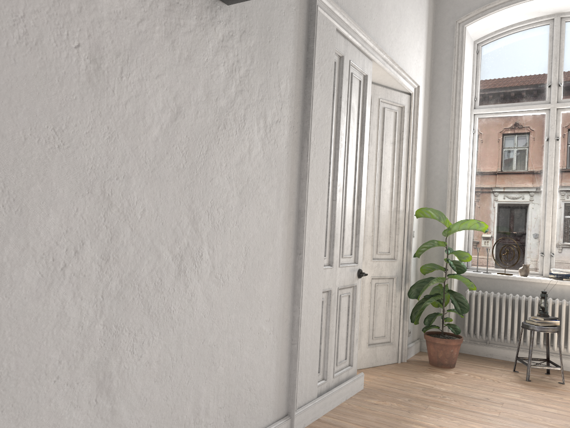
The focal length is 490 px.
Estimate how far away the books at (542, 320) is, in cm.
490.8
